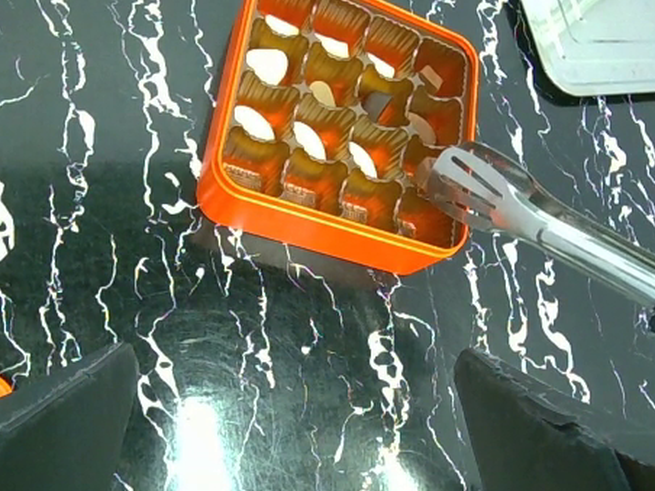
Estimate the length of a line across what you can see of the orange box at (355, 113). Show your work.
True span ≈ 19.4 cm
Edges: (317, 251), (387, 3)
Span in the image = √((387 - 317)² + (251 - 3)²) = 258 px
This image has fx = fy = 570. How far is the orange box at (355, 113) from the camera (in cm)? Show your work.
Distance from the camera = focal length × true span / span in the image = 570 × 19.4 / 258 = 42.9 cm
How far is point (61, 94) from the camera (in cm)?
37.2
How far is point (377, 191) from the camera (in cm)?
41.6
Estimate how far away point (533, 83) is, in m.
0.54
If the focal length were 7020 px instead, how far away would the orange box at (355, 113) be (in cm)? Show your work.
Distance from the camera = focal length × true span / span in the image = 7020 × 19.4 / 258 = 527.9 cm
